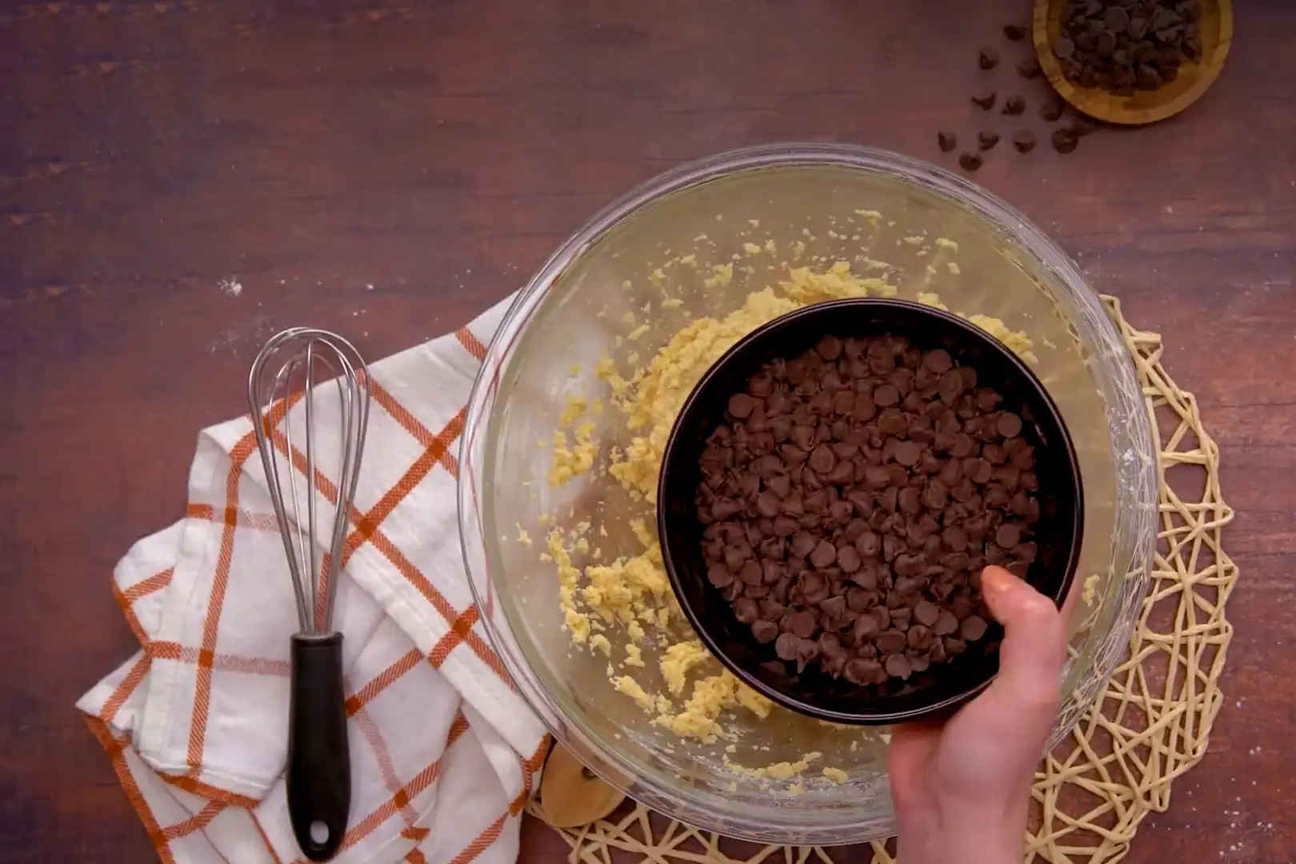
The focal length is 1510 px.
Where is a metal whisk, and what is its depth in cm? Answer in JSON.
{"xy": [298, 485], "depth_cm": 62.4}
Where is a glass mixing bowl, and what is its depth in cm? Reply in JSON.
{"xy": [711, 280], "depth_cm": 61.8}
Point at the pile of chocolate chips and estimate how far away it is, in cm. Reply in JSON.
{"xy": [865, 508], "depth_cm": 55.6}
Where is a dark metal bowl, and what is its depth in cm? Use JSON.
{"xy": [690, 530], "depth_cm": 57.0}
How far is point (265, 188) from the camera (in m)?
0.66
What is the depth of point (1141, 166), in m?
0.65
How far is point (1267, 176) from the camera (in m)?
0.65
